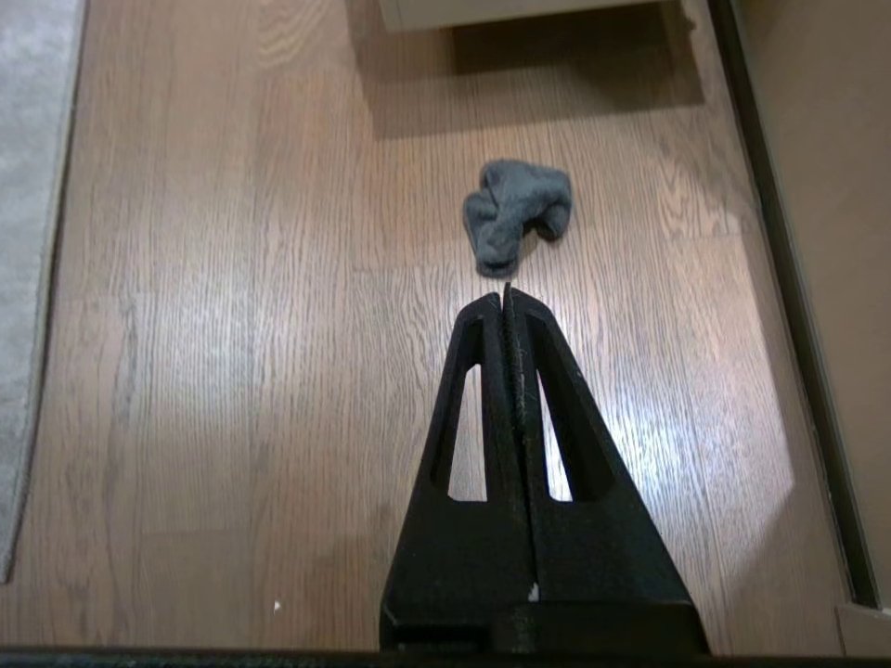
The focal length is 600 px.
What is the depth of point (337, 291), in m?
0.737
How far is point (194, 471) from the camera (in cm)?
68.9
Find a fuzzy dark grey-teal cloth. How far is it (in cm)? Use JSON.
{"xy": [521, 202], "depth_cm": 67.5}
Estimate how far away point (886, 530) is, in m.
0.534
